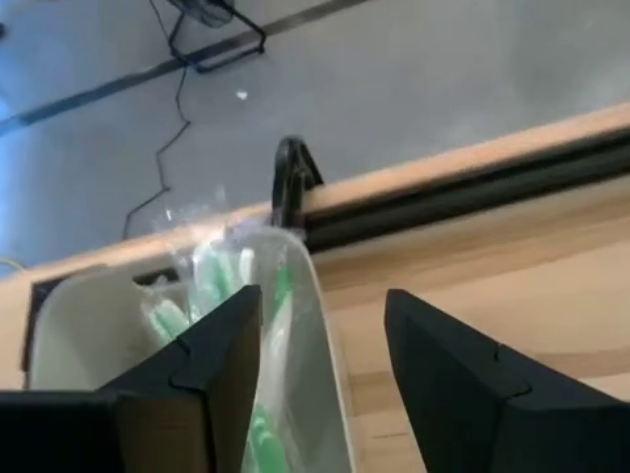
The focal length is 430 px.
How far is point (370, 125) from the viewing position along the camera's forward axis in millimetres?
1333

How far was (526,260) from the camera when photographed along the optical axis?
23.0cm

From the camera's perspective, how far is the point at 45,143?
171.8cm

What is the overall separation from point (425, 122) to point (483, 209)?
111.3 cm

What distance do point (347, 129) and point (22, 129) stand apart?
1481 millimetres

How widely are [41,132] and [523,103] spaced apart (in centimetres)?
184.9

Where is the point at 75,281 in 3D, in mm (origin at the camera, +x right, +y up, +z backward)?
(-117, -22, -199)

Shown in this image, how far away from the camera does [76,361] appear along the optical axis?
8.04 inches

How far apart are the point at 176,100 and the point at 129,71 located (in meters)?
0.35

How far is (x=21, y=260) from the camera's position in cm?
147.6

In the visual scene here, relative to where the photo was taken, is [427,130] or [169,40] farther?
[169,40]

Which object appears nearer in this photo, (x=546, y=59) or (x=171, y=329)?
(x=171, y=329)

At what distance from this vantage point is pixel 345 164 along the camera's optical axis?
1.29m

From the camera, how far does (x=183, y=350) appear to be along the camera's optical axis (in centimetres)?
7.1

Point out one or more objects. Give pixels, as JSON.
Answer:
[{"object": "clear bin", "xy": [303, 315]}]

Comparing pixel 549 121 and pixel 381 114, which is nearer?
pixel 549 121

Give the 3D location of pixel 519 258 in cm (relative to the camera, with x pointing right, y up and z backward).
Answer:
(10.7, -1.1, -23.1)

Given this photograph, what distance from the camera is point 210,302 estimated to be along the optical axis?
7.32 inches
